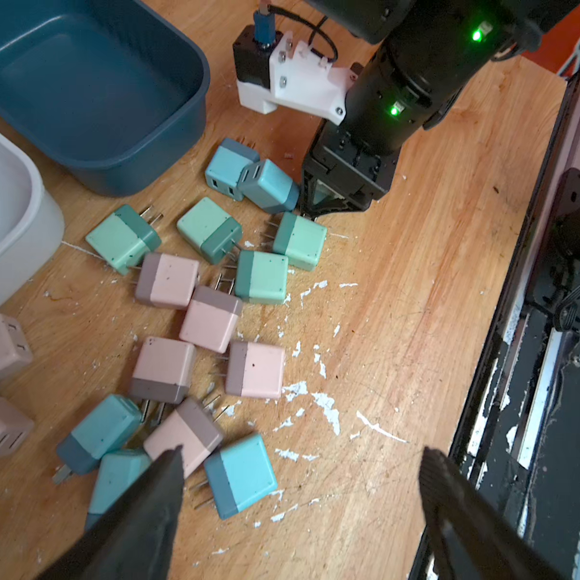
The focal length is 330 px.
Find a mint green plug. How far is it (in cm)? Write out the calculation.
Pixel: (259, 274)
Edge pixels: (258, 303), (265, 253)
Apparent size = √((265 − 258)² + (303 − 253)²) = 50 px
Real size ≈ 4.3 cm
Depth = focal length × real size / apparent size = 330 × 4.3 / 50 = 28.4 cm
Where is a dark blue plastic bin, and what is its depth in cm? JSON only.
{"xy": [88, 71], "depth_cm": 35.2}
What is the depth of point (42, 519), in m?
0.24
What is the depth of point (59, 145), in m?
0.32
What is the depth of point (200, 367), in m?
0.28
